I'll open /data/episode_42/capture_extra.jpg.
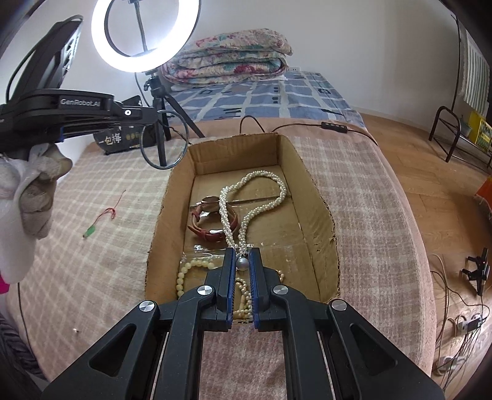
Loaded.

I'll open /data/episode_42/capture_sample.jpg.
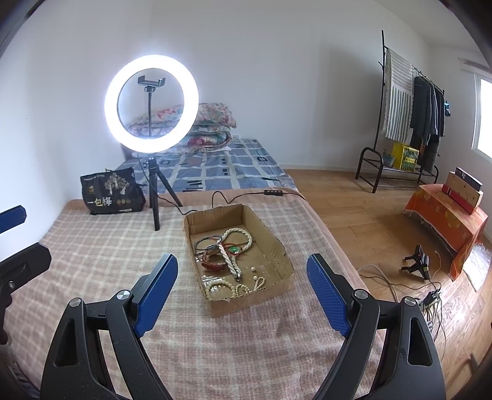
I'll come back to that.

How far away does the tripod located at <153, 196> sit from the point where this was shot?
50cm
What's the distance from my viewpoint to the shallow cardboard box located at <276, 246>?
39cm
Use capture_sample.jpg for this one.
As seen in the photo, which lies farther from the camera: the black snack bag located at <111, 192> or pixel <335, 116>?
pixel <335, 116>
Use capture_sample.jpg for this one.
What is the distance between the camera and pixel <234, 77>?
138cm
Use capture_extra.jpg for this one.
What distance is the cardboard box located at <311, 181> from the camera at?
21cm
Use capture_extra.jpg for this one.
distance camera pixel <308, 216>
21cm
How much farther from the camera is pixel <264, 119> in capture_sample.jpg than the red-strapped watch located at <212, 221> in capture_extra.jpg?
135cm
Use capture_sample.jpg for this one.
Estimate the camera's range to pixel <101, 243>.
42cm
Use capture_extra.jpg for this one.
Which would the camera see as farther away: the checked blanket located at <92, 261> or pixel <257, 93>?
pixel <257, 93>
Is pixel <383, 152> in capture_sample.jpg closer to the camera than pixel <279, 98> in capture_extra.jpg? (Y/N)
N
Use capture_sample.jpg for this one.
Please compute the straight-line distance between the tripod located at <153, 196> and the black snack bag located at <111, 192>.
19cm
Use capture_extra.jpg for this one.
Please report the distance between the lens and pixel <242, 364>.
14cm
